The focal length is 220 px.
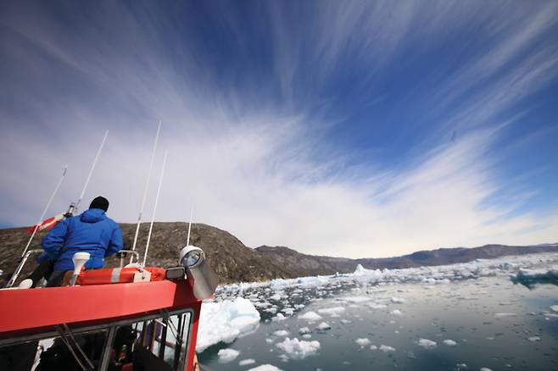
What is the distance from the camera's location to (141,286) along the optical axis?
8.41 feet

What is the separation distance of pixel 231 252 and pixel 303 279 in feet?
69.6

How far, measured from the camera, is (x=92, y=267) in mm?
3025

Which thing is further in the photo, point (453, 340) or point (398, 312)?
point (398, 312)

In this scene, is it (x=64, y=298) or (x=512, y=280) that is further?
(x=512, y=280)

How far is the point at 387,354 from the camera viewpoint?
804 cm

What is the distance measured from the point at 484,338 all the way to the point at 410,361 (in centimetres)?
388

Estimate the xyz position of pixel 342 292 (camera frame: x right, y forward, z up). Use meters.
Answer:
(8.31, 29.39, -14.11)

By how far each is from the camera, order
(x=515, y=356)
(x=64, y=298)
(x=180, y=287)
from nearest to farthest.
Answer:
(x=64, y=298), (x=180, y=287), (x=515, y=356)

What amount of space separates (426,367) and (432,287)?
26.7 metres

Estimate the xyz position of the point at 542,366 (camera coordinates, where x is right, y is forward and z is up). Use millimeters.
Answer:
(7158, 6074, -4922)

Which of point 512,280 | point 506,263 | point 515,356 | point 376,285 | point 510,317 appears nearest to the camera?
point 515,356

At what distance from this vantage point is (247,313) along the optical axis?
45.2ft

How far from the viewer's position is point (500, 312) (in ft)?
39.8

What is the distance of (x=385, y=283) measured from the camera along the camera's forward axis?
4072cm

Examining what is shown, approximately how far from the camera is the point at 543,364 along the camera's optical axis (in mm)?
6152

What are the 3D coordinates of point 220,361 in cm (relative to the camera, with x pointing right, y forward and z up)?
(-221, 848, -668)

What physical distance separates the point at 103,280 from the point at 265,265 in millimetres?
68892

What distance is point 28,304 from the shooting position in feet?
6.34

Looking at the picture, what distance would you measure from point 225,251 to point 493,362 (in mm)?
56609

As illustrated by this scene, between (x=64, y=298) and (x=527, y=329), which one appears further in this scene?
(x=527, y=329)

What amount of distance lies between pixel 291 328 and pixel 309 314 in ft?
9.32

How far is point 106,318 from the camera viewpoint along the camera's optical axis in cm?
244
